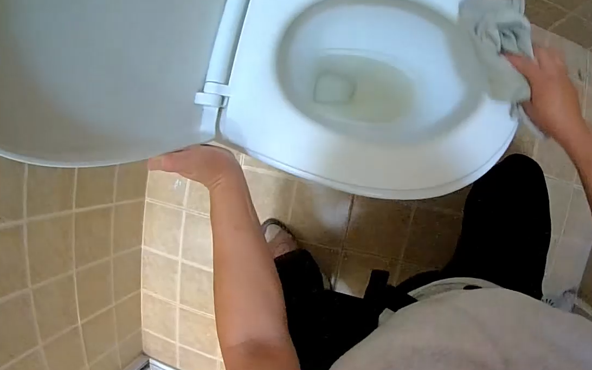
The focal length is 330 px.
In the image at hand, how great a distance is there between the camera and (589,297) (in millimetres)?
644

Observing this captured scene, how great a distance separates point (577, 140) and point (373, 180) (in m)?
0.283

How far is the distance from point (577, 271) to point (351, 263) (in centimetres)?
68.0

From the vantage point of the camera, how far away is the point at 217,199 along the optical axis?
38.8cm

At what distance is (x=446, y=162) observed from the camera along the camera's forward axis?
1.405 feet

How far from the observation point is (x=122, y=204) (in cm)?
82.7

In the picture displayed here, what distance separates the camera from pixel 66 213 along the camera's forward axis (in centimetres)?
62.3

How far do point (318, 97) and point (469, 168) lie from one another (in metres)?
0.361

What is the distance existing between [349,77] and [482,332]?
535mm

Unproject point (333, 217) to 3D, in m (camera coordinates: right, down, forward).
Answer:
(0.091, 0.080, 0.818)

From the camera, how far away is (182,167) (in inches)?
13.82

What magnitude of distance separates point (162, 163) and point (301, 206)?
0.523m

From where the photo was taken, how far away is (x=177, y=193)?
3.025 feet

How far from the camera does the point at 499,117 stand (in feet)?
1.230

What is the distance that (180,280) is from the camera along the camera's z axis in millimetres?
928

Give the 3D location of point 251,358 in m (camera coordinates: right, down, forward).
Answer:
(-0.054, 0.188, 0.327)

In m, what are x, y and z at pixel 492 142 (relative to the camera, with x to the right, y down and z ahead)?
(0.260, -0.061, 0.385)
